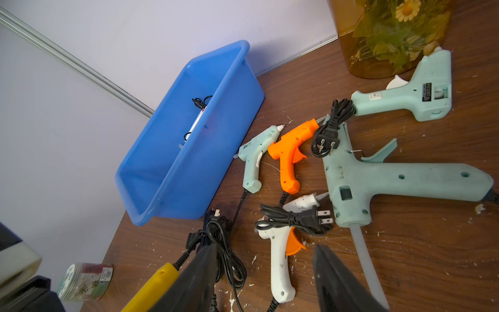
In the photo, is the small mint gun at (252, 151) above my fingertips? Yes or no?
yes

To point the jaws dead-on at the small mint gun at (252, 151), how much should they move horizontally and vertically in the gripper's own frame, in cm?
left: 1.9; down: 6.5

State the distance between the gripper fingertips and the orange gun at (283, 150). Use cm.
23.5

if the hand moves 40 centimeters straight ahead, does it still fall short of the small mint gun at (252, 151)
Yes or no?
no

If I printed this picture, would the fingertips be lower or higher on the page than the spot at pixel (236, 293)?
higher

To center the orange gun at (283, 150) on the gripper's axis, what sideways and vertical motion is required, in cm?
right: 4.0; down: 4.3

